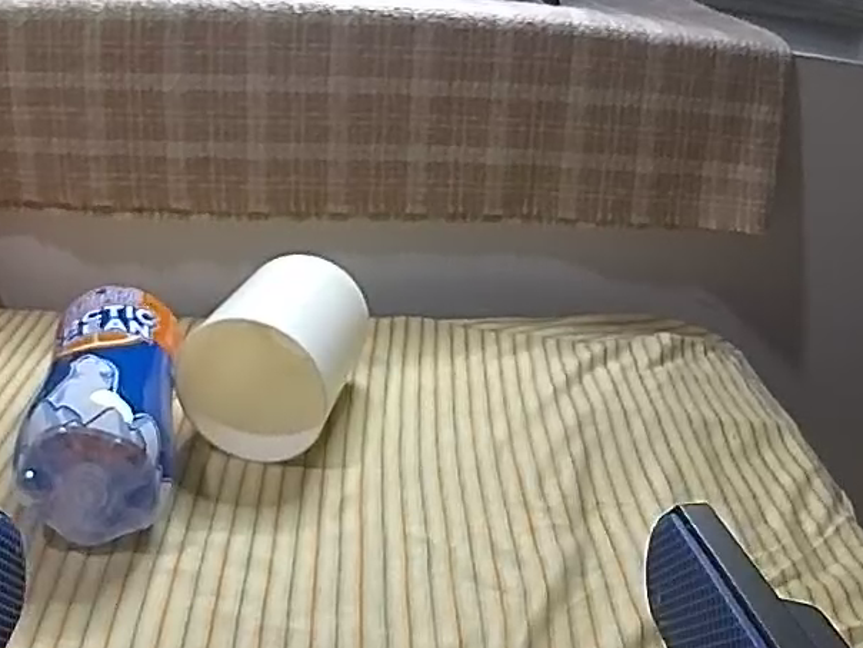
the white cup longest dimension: 4.2 inches.
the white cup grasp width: 2.6 inches.
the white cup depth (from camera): 14.9 inches.
